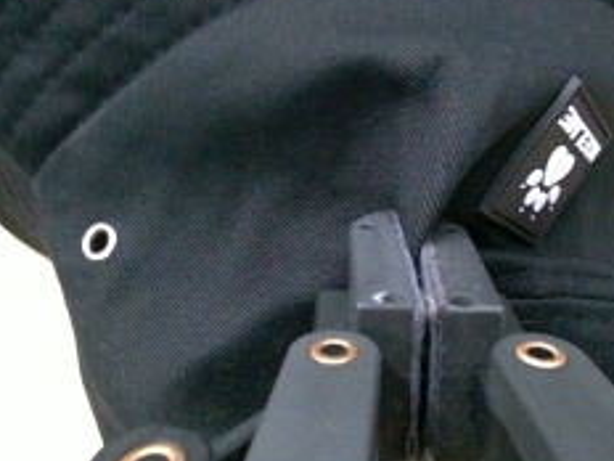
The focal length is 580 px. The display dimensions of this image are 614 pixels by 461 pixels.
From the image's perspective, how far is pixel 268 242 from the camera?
10.1 cm

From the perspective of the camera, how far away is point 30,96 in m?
0.134

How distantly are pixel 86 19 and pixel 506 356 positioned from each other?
105 mm

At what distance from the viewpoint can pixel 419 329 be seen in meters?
0.078

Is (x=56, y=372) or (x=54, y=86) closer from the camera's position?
(x=54, y=86)

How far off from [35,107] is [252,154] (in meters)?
0.063

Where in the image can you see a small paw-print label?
(546, 168)

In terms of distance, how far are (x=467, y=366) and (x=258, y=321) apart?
0.112 ft

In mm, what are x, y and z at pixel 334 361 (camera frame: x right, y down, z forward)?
(3, 15, 69)

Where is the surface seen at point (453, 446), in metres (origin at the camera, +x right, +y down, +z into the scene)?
(0.021, 0.031, 0.081)

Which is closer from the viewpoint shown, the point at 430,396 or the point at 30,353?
the point at 430,396

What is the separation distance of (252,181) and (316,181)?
1.1 cm

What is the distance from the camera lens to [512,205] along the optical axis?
9.9 cm

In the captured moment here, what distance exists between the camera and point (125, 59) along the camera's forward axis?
0.105 meters

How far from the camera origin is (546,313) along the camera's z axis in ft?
0.308

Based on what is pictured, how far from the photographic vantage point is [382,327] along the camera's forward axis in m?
0.077

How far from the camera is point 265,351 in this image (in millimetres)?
94

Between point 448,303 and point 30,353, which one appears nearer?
point 448,303
